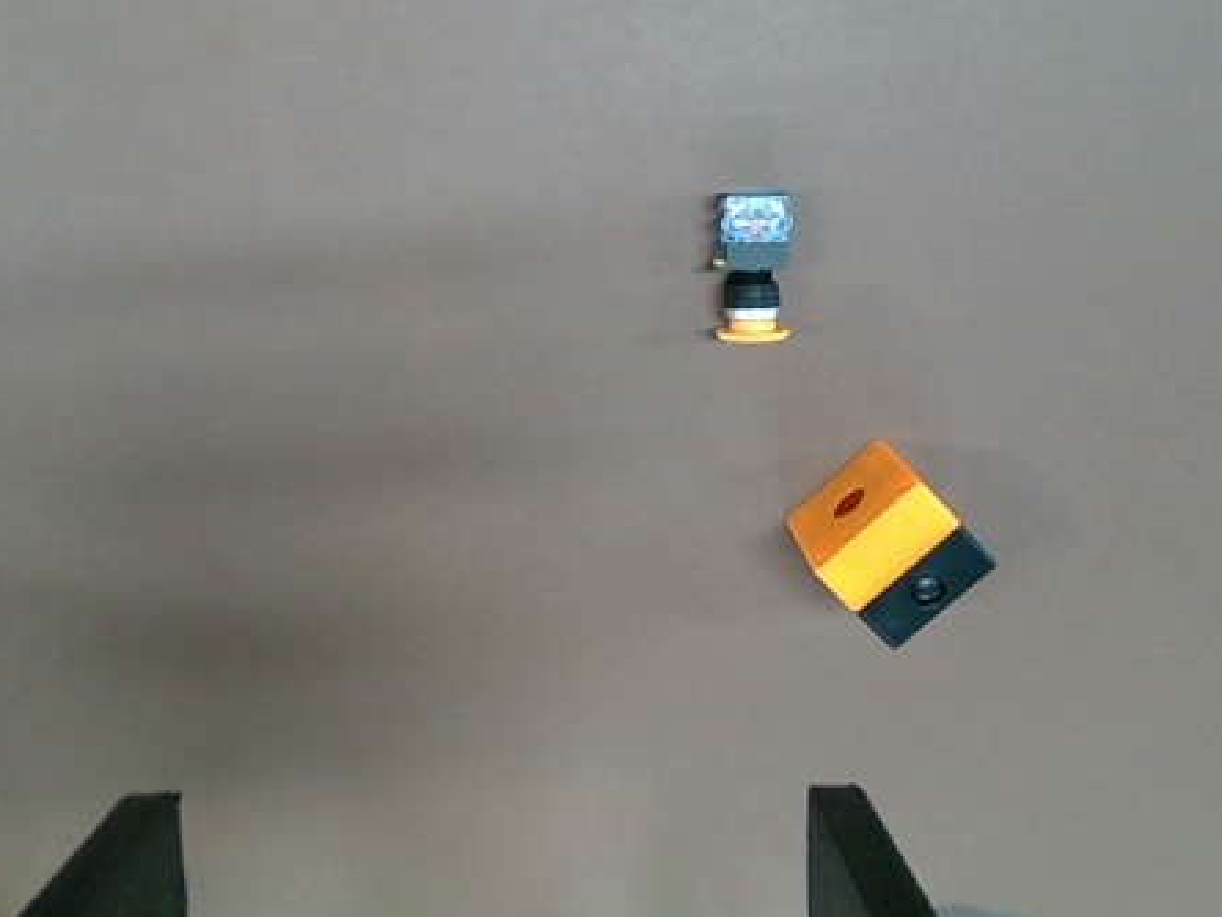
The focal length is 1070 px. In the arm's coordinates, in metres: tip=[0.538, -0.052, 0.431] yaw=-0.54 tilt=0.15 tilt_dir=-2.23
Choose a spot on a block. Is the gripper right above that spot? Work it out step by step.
Block: at (879, 538)
Going straight down, the gripper lands at: (551, 315)
Error right in the image ~ 0.169 m
Error up in the image ~ -0.104 m
Image right, in the arm's axes = (cos(yaw), sin(yaw)) = (cos(-0.54), sin(-0.54)) = (0.858, -0.514)
Image up, in the arm's axes = (-sin(yaw), cos(yaw)) = (0.514, 0.858)
Move = error right * image right + error up * image up = 0.169 * (0.858, -0.514) + (-0.104) * (0.514, 0.858) = (0.092, -0.176) m
Target = tip + move = (0.538, -0.052) + (0.092, -0.176) = (0.630, -0.228) m
Length of the move = sqrt(0.092**2 + (-0.176)**2) = 0.199 m
Lined up (within 0.02 m)? 0.199 >= 0.02, so no
